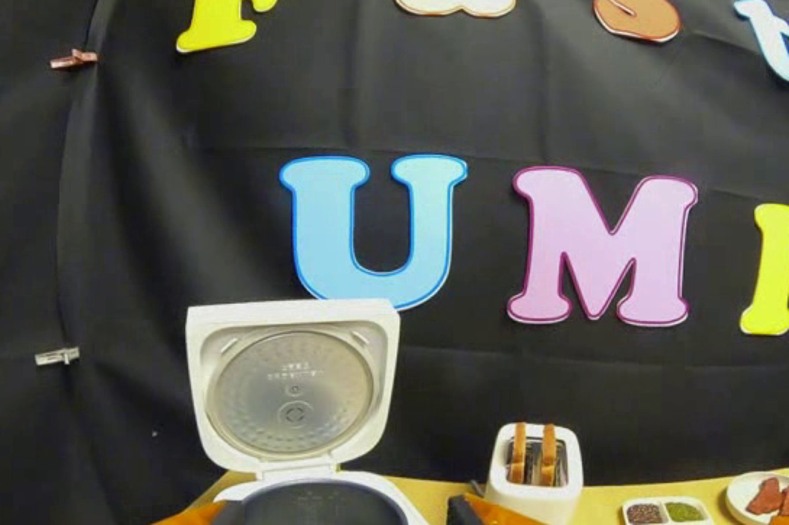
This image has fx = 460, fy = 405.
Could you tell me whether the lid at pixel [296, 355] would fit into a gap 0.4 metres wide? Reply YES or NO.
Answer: YES
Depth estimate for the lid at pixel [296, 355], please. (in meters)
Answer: 0.509
